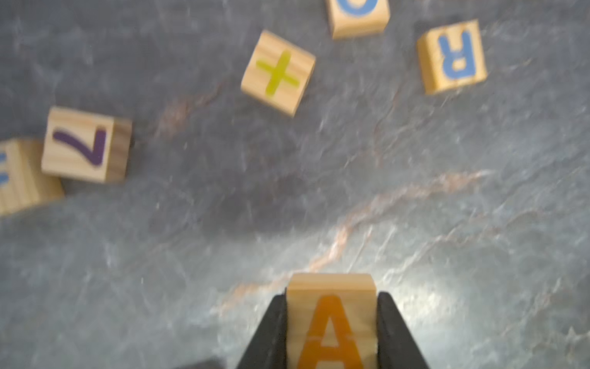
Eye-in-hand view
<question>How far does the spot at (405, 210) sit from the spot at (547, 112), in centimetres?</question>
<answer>10.6 cm</answer>
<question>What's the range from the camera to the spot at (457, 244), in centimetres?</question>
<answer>15.1 cm</answer>
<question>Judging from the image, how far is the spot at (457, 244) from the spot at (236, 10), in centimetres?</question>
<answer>18.1 cm</answer>
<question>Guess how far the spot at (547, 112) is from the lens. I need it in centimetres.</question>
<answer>14.2 cm</answer>
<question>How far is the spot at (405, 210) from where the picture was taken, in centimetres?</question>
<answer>15.0 cm</answer>
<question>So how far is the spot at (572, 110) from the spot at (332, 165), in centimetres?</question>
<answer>15.4 cm</answer>
